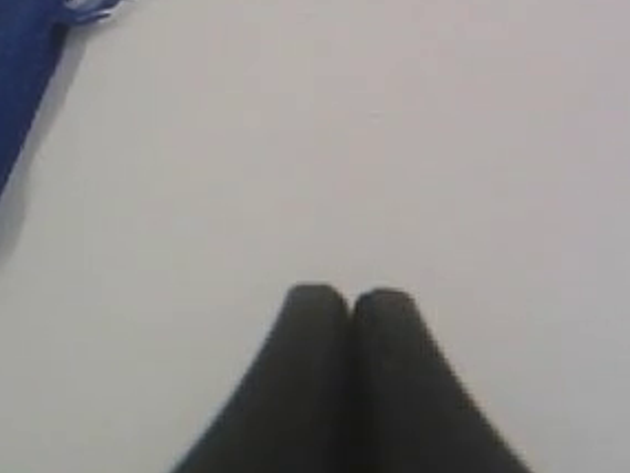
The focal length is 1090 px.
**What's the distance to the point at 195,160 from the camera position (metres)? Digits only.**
0.382

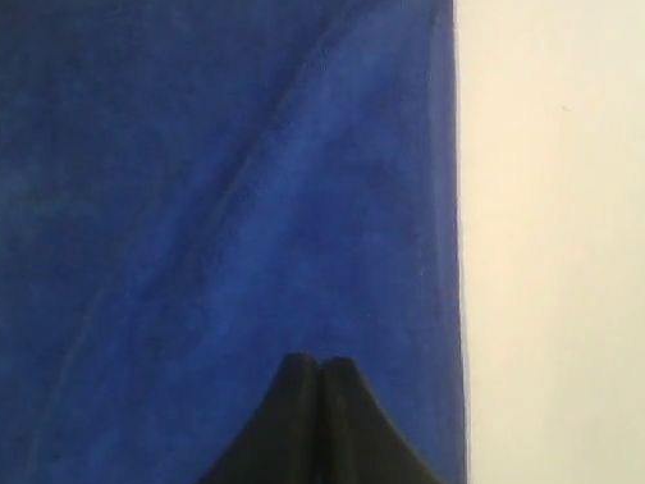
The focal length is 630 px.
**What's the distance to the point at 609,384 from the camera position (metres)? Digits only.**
0.222

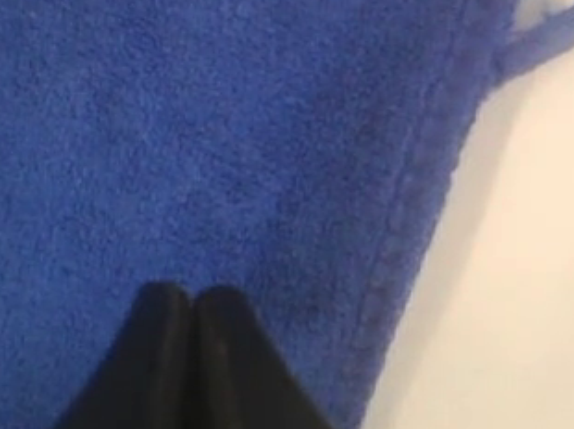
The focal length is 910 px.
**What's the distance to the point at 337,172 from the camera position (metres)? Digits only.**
0.142

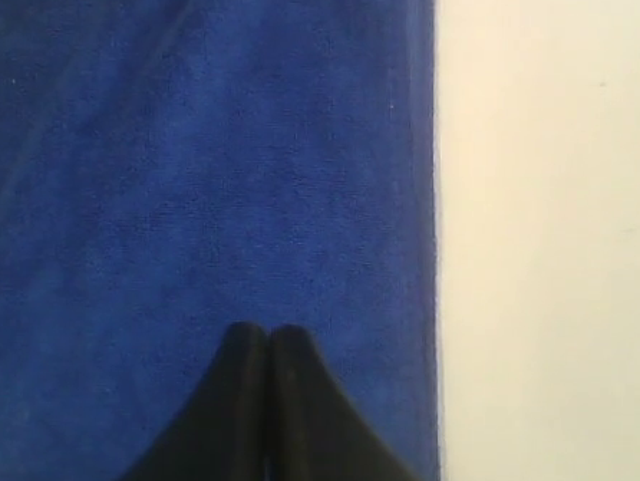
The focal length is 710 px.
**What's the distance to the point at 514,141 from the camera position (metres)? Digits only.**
0.233

